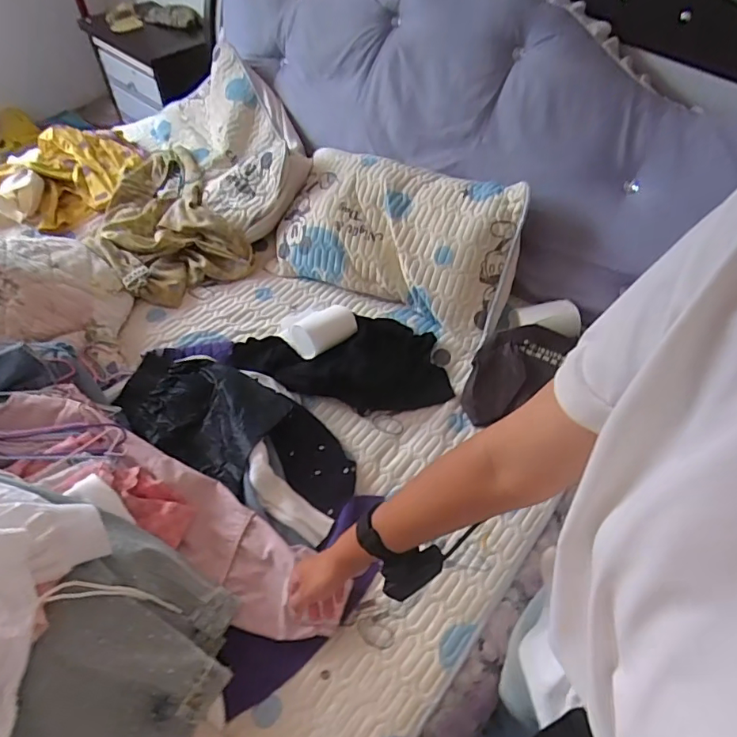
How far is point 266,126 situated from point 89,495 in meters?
1.14

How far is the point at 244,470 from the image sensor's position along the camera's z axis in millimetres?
941

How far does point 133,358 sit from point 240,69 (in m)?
0.96

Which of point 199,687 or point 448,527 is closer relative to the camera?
point 448,527

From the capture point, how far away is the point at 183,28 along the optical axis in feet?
6.91

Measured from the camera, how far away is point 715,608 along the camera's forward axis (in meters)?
0.20

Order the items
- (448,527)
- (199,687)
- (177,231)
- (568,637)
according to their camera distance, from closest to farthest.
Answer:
(568,637)
(448,527)
(199,687)
(177,231)

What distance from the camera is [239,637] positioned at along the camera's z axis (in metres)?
0.82

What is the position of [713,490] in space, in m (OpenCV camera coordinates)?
(0.138, 0.049, 0.197)

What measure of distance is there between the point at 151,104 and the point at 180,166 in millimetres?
966

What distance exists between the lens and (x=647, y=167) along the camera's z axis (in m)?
1.05

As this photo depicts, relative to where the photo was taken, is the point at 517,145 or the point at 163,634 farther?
the point at 517,145

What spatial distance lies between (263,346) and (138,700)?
0.70 m

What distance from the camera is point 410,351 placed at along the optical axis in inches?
45.21

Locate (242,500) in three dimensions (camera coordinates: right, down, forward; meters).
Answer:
(-0.230, 0.243, 0.927)

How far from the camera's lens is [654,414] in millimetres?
250

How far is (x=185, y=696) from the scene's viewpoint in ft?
2.30

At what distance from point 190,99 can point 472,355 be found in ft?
4.13

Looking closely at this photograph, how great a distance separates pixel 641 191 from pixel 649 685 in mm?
1084

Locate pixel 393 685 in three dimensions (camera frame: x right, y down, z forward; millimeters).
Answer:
(39, 507, 792)

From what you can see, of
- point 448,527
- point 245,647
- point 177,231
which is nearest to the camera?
point 448,527

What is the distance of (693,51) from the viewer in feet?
3.33
